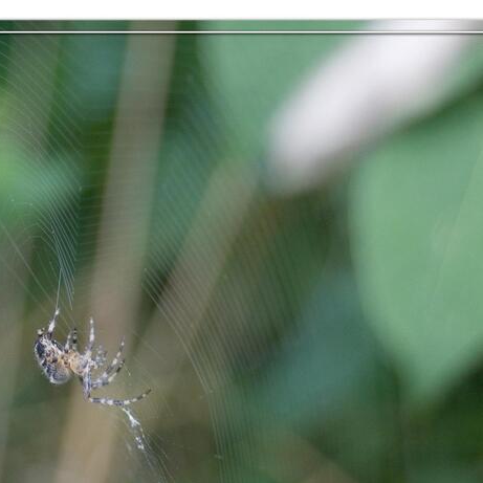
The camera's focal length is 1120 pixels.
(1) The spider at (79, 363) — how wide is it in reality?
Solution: approximately 1.1 centimetres
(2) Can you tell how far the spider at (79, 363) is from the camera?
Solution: approximately 16.8 centimetres
